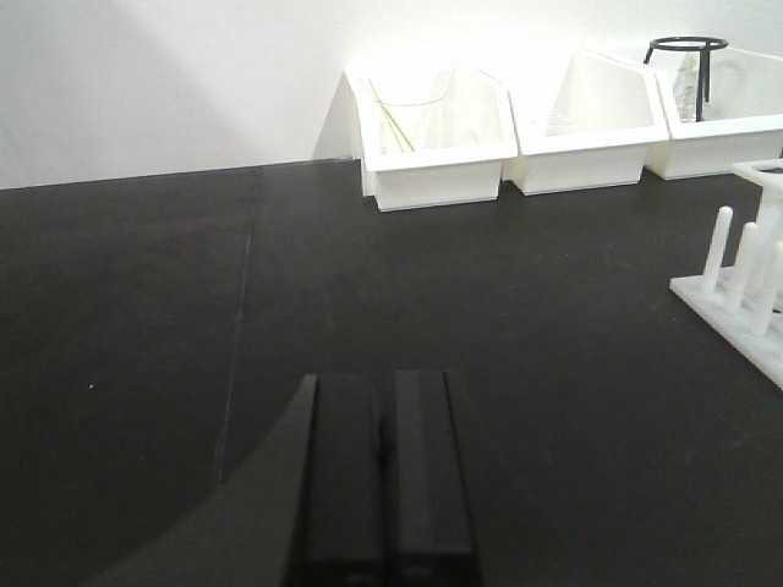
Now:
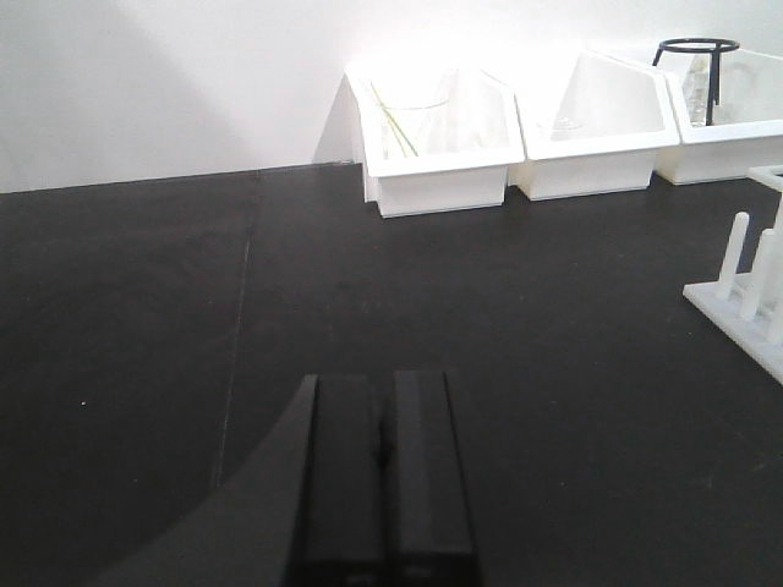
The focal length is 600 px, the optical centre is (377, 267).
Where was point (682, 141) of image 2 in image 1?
[671, 137]
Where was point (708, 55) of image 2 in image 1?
[698, 53]
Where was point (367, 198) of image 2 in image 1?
[365, 193]
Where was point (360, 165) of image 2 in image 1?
[358, 161]
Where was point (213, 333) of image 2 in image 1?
[216, 321]
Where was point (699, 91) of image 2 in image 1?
[689, 88]
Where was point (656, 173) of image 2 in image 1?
[646, 167]
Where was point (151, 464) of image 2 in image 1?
[158, 442]
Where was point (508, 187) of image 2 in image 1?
[502, 182]
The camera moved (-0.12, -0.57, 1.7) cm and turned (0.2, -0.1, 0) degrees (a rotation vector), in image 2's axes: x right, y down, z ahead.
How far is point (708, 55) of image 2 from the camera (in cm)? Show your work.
Match in image 1: (698, 53)
Lens distortion: small
Corrected for the turn = (698, 53) rotated by (-0.2, 0.1, 0) degrees = (699, 55)
Parallax in x = 699 − 708 = -9 px, too small to triangulate
Estimated depth ≈ 66.3 cm
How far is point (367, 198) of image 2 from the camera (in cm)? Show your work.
Match in image 1: (365, 193)
Lens distortion: small
Corrected for the turn = (365, 193) rotated by (-0.2, 0.1, 0) degrees = (366, 195)
Parallax in y = 195 − 198 = -3 px, too small to triangulate
Estimated depth ≈ 67.1 cm
